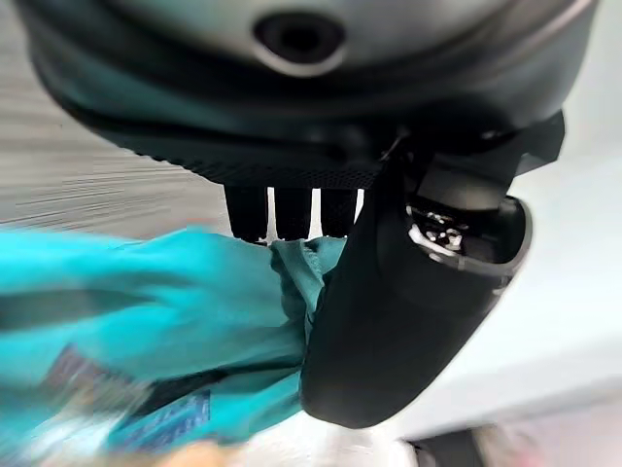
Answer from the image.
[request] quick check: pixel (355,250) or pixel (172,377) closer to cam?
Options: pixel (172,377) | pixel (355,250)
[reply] pixel (355,250)
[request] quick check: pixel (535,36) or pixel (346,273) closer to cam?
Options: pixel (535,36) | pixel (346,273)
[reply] pixel (535,36)
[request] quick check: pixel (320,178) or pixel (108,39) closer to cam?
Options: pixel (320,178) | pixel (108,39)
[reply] pixel (108,39)
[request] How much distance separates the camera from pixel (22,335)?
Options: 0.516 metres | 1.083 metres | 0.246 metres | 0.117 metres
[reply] 0.117 metres
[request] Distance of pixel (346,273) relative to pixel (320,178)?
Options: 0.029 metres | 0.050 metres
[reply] 0.029 metres
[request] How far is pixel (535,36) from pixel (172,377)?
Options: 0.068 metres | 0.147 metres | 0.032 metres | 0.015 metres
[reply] 0.147 metres
